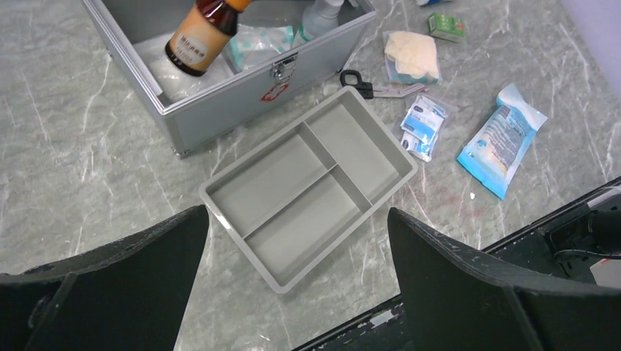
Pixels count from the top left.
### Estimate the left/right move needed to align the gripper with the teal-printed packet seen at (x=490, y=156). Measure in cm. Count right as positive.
27.5

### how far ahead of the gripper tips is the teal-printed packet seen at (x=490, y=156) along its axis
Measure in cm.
24.4

